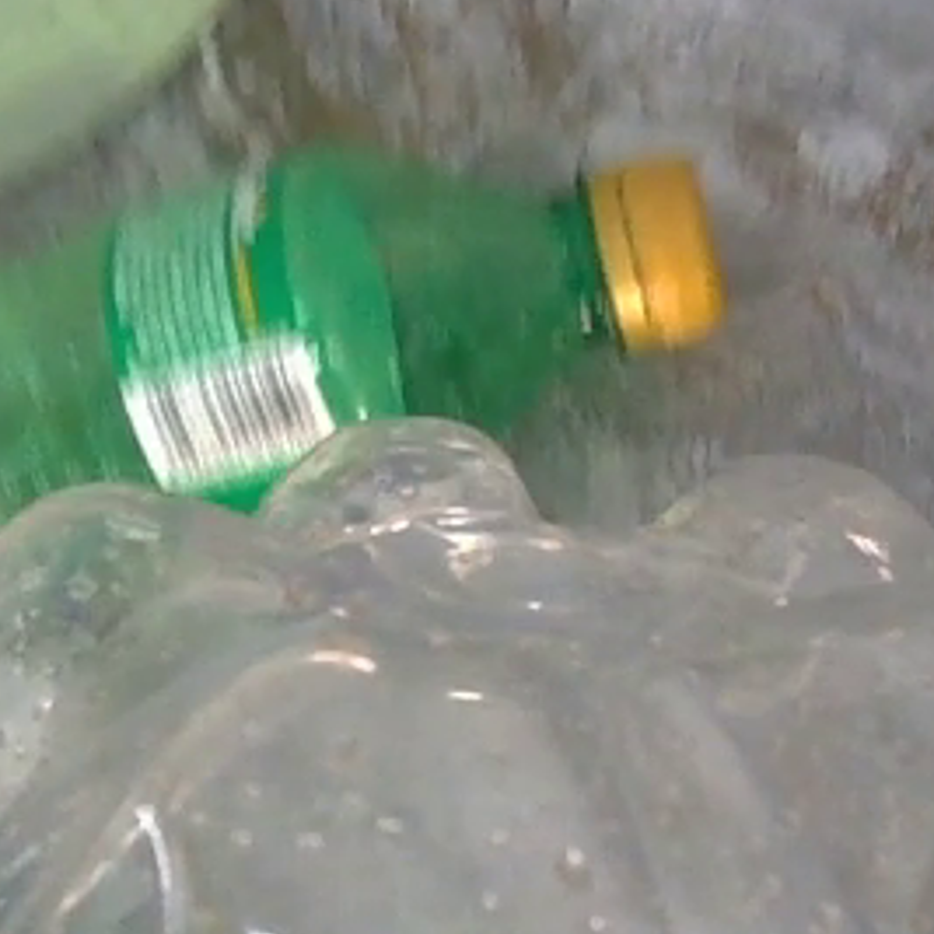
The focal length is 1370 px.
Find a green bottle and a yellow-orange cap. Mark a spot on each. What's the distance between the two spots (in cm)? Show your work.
Green bottle: at (197, 337), depth ≈ 21.0 cm
Yellow-orange cap: at (648, 211), depth ≈ 21.2 cm
Offset across the image ≈ 7.2 cm
Depth offset = 21.2 − 21.0 = 0.2 cm
Straight-line distance = √(offset across the image² + depth offset²) = √(7.2² + 0.2²) = 7.2 cm
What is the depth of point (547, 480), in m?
0.246
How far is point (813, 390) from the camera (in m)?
0.231
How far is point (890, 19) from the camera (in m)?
0.239
